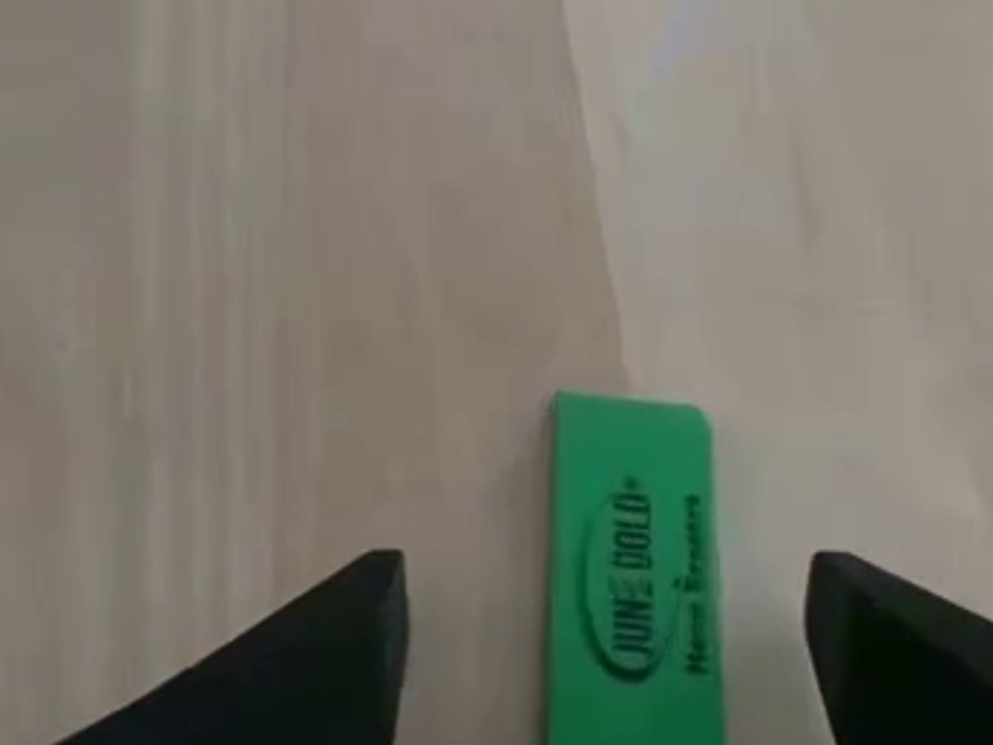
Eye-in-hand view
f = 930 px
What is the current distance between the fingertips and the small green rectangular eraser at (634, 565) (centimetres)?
0.5 centimetres

